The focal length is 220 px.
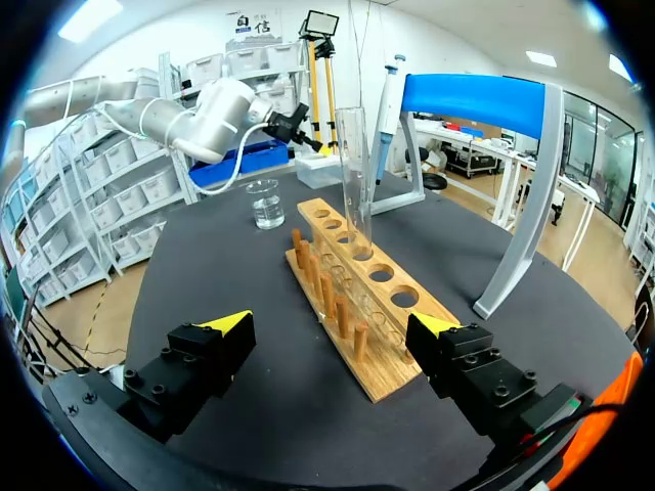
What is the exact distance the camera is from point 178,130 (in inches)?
11.71

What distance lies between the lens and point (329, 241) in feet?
0.703

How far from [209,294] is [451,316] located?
0.306 m

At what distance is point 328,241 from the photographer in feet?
0.712

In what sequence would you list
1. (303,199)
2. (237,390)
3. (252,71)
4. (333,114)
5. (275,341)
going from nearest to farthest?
1. (237,390)
2. (275,341)
3. (303,199)
4. (252,71)
5. (333,114)

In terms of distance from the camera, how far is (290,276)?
29.9 centimetres

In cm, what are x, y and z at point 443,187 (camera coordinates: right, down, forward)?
(92.8, -42.3, 159.0)

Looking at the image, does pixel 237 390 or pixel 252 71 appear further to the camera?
pixel 252 71

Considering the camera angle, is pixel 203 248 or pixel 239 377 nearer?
pixel 239 377

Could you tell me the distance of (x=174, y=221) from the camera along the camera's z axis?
1.654 ft

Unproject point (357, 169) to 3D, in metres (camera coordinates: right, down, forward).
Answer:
(0.018, -0.047, 0.142)

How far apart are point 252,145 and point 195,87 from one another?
36.73 inches

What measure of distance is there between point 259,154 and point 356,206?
64.57 inches

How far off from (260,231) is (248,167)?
4.576 feet

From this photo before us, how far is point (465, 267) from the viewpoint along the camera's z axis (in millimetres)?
275

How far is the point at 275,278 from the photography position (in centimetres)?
29.7

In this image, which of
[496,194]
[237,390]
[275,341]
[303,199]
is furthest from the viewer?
[496,194]

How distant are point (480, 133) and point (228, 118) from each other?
2130mm

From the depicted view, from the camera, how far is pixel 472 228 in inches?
13.84

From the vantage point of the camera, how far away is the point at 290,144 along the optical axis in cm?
215.3

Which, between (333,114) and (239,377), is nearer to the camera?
(239,377)

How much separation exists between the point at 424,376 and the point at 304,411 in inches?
4.59

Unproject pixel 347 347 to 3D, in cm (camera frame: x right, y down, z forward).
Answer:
(1.5, 10.5, 19.0)
